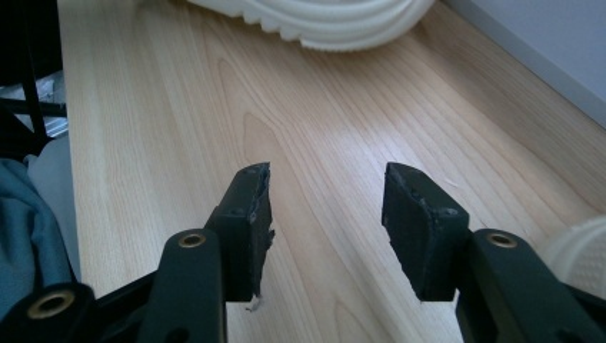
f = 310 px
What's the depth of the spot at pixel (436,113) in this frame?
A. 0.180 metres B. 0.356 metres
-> A
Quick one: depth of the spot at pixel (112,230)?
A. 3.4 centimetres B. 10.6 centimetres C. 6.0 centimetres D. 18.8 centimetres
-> D
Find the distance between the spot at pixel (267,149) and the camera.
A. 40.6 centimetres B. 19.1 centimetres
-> B
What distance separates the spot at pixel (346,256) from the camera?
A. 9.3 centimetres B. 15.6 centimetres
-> B
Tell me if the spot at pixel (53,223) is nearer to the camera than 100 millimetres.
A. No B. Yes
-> A
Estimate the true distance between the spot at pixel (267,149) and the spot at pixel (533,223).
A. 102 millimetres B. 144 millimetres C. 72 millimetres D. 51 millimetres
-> B
